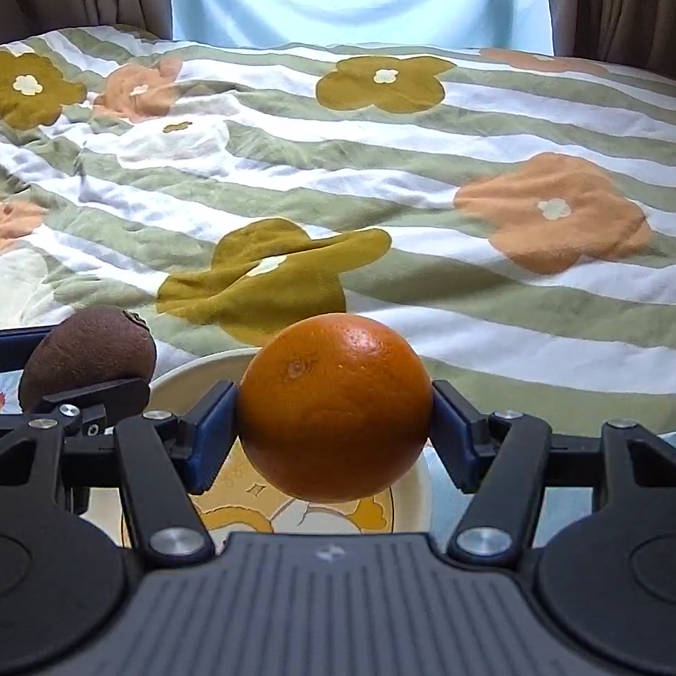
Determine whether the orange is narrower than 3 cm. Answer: Nope
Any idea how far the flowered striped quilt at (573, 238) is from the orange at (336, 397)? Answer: 61.3 cm
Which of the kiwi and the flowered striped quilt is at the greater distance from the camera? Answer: The flowered striped quilt
